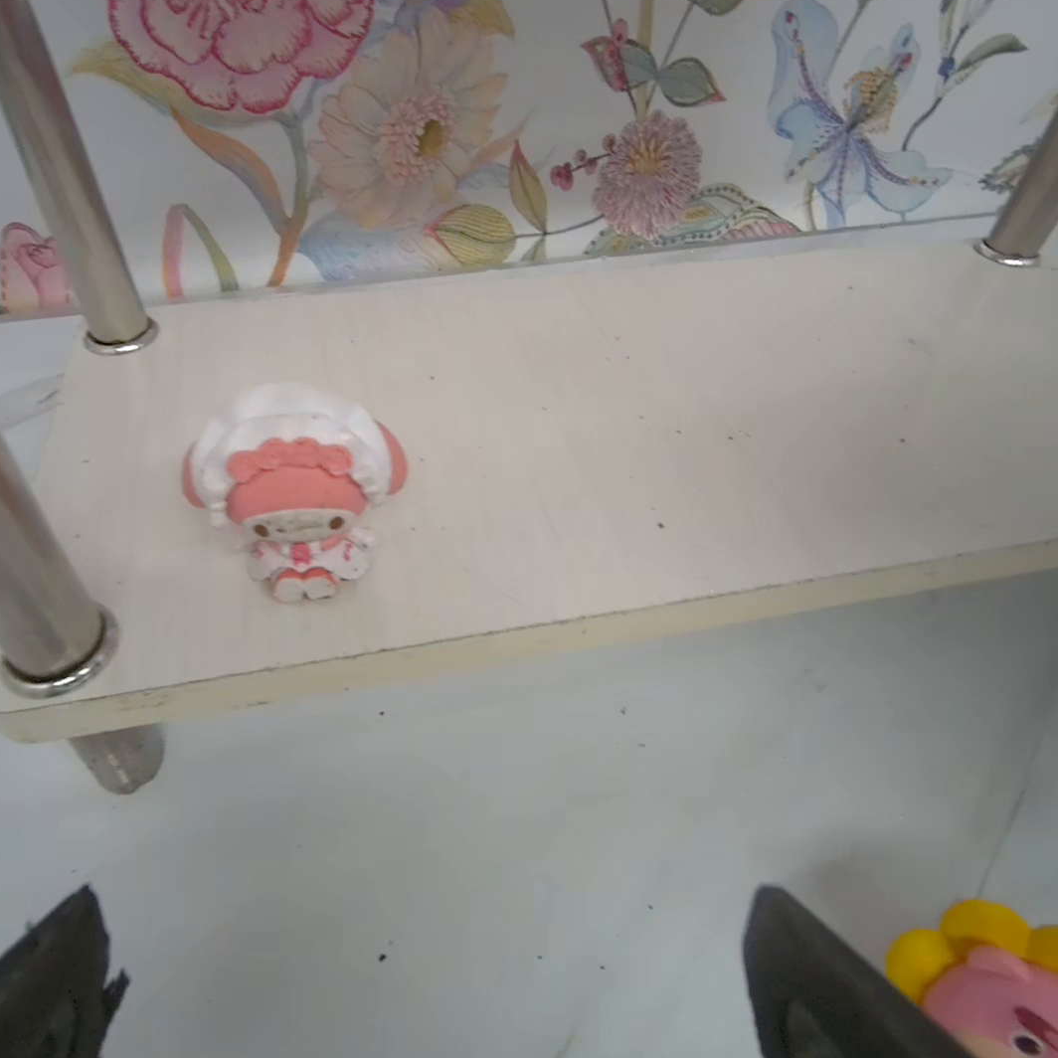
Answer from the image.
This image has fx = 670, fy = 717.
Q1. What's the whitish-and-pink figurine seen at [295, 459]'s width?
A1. 0.043 meters

